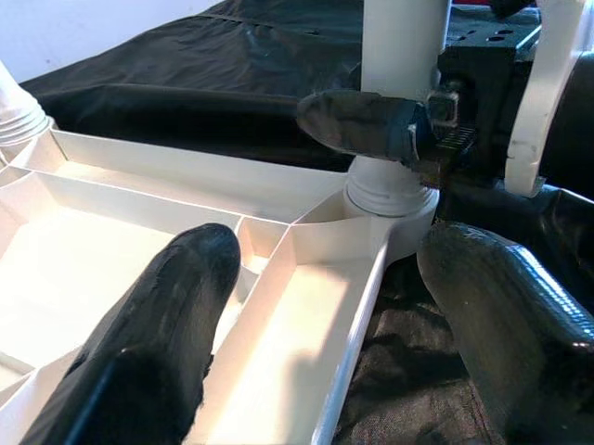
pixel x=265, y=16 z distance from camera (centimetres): 55.1
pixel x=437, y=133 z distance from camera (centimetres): 15.1
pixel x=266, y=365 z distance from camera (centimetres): 17.9
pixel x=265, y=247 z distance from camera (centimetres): 21.9
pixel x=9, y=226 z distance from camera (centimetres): 24.8
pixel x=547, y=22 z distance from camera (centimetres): 11.5
